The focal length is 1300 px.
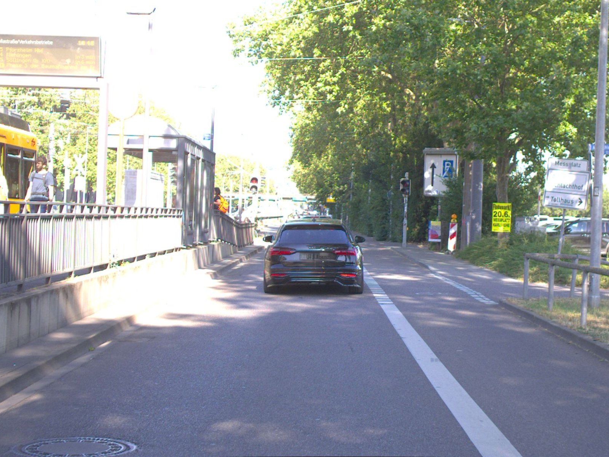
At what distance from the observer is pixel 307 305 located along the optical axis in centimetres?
2064

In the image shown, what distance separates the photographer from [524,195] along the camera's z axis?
50801 mm

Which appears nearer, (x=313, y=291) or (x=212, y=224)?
(x=313, y=291)

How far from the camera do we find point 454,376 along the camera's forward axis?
1207 cm

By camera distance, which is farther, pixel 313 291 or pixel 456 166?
pixel 456 166

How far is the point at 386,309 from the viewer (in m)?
20.4

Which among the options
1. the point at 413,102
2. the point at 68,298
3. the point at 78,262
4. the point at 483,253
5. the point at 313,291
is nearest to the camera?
the point at 68,298

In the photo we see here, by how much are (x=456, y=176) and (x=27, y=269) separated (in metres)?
42.1

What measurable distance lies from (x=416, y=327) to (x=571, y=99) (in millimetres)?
19890

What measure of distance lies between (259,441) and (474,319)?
34.2ft

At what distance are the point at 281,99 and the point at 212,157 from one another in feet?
78.4

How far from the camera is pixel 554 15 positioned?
38402 mm

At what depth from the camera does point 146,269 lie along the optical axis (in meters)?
21.4

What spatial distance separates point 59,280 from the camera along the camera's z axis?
15.2 m

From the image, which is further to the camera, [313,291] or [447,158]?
[447,158]

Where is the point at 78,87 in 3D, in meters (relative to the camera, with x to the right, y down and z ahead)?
(-3.39, -2.11, 19.58)

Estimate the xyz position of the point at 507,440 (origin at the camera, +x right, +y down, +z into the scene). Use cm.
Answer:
(136, 141, 872)

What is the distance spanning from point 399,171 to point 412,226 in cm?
335

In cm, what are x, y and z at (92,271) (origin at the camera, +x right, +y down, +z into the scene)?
(-292, 59, 1799)

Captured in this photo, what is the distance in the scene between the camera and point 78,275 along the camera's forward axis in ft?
54.2

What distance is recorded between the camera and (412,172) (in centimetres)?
6911

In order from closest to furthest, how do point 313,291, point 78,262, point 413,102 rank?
point 78,262 < point 313,291 < point 413,102

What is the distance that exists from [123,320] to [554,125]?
74.3 feet
